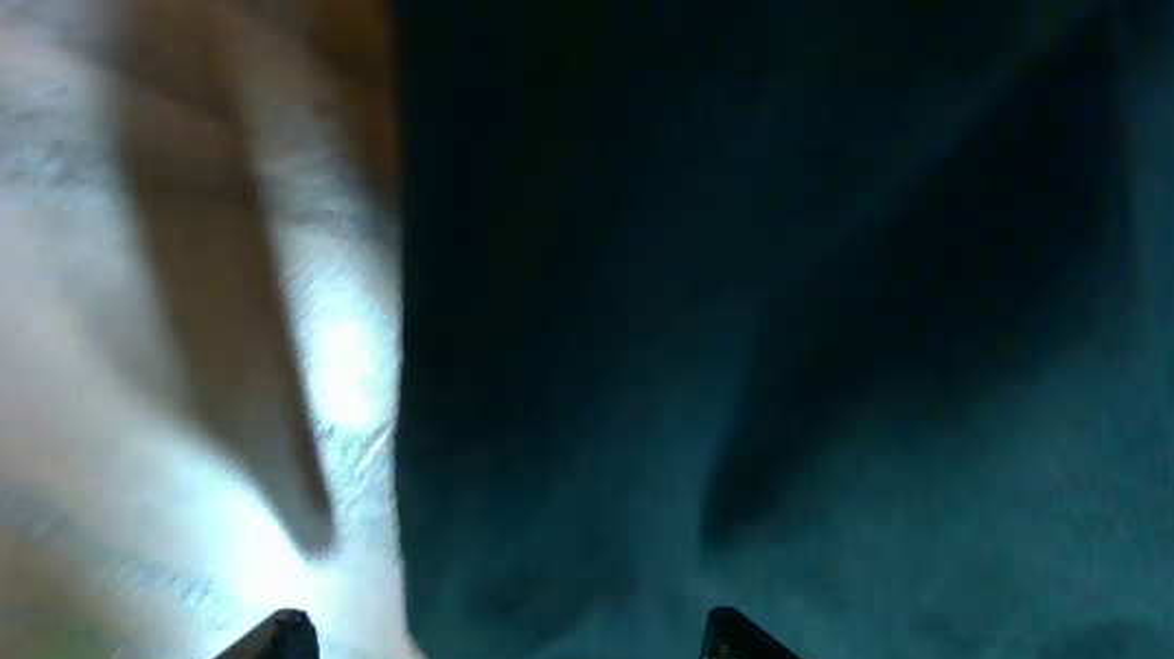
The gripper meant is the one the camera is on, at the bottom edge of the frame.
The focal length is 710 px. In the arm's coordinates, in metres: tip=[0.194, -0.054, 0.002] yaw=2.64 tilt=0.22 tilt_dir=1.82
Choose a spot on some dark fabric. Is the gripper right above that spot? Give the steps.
Dark fabric: at (798, 382)
Going straight down, the gripper lands at: (473, 565)
Error right in the picture ≈ 0.042 m
Error up in the picture ≈ 0.031 m
Picture right, in the arm's axes = (cos(yaw), sin(yaw)) = (cos(2.64), sin(2.64)) = (-0.877, 0.481)
Picture up, in the arm's axes = (-sin(yaw), cos(yaw)) = (-0.481, -0.877)
Move = error right · picture right + error up · picture up = 0.042 · (-0.877, 0.481) + 0.031 · (-0.481, -0.877) = (-0.052, -0.007) m
Target = tip + move = (0.194, -0.054) + (-0.052, -0.007) = (0.142, -0.061) m
Length of the move = √((-0.052)² + (-0.007)²) = 0.052 m
Lined up (within 0.02 m)? 0.052 ≥ 0.02, so no
